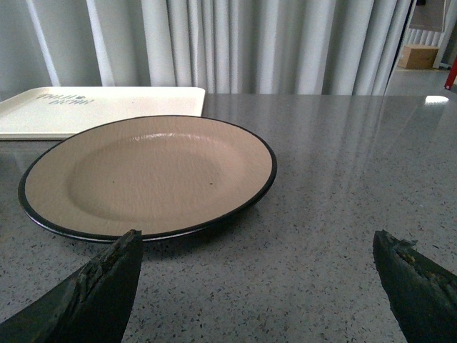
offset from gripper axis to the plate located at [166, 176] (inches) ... 3 left, 3 down
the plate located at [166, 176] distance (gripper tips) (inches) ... 8
